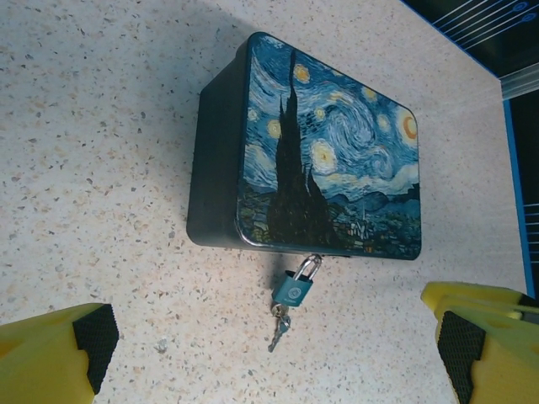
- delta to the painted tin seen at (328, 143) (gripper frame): 3.5 centimetres to the right, 0.9 centimetres up and 14.3 centimetres forward
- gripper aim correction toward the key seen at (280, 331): 0.6 centimetres to the right and 13.8 centimetres down
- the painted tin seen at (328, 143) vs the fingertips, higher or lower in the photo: higher
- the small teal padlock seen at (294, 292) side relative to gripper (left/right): right
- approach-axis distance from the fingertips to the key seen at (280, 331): 11.8 centimetres
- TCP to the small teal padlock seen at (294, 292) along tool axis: 12.3 centimetres
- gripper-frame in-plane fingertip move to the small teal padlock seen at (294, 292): 1.5 centimetres to the right and 10.1 centimetres down
